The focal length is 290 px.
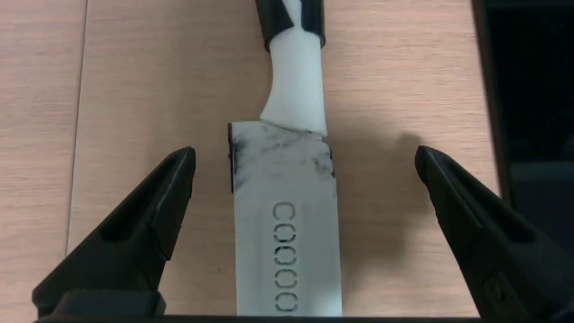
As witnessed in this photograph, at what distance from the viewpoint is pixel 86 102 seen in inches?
6.29

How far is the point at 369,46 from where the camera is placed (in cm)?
15.6

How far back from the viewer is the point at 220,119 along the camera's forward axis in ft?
0.517

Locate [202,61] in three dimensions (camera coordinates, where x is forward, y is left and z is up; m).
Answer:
(0.161, 0.046, 0.056)

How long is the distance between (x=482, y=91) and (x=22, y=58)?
0.254m

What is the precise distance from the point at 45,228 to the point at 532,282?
194mm

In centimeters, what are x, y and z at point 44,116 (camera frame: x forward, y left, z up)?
(15.8, 13.2, 2.5)

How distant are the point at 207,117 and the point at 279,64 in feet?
0.161

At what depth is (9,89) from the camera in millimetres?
161

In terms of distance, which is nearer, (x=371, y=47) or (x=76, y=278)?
(x=76, y=278)

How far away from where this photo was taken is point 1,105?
0.159 m

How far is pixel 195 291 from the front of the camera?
0.140m

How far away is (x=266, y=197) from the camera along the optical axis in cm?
12.0

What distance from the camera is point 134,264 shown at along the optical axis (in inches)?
3.01

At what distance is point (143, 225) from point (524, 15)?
206mm

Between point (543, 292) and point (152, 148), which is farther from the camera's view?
point (152, 148)

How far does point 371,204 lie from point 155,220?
101 mm

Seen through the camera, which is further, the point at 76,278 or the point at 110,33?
the point at 110,33

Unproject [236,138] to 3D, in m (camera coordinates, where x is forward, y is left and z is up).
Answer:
(0.125, 0.021, 0.010)

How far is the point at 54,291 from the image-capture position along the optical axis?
2.54 inches

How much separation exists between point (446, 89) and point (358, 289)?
0.368 feet
